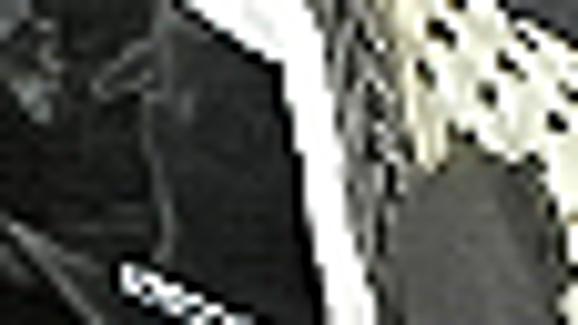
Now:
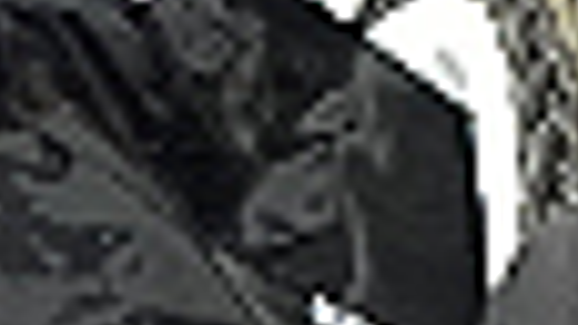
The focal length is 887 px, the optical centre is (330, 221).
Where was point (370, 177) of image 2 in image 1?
moved
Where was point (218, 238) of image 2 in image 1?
moved
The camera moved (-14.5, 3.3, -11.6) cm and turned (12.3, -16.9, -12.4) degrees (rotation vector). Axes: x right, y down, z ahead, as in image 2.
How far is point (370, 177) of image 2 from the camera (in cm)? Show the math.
Match in image 1: it moved, so can't triangulate
Depth ≈ 23.4 cm
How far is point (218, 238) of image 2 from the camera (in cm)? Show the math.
Match in image 1: it moved, so can't triangulate
Depth ≈ 21.1 cm
